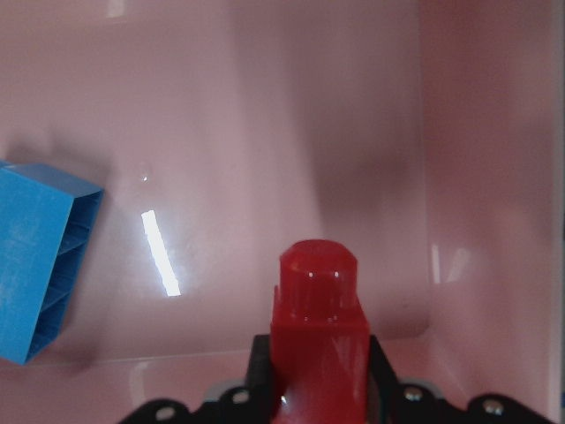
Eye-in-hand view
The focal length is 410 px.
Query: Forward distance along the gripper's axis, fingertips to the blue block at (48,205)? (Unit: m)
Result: About 0.039 m, forward only.
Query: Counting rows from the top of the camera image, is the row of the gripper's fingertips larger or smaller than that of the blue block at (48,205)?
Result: The row number is larger for the gripper's fingertips.
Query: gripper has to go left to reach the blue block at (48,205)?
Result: Yes
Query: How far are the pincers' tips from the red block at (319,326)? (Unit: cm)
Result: 3.8 cm, roughly.
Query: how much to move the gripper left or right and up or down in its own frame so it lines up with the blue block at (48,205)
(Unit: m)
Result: Move 0.124 m to the left and 0.059 m up.
